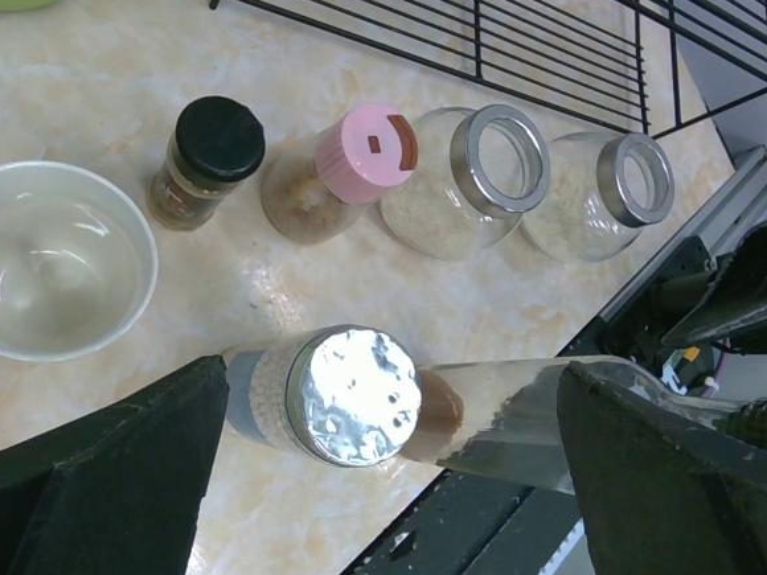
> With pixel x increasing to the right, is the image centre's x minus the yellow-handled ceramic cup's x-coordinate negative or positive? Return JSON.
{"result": "positive"}
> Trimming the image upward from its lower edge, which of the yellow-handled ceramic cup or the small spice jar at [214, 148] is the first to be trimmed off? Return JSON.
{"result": "the yellow-handled ceramic cup"}
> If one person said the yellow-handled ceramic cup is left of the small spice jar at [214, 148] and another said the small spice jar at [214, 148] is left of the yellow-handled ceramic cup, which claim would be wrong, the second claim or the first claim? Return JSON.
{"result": "the second claim"}
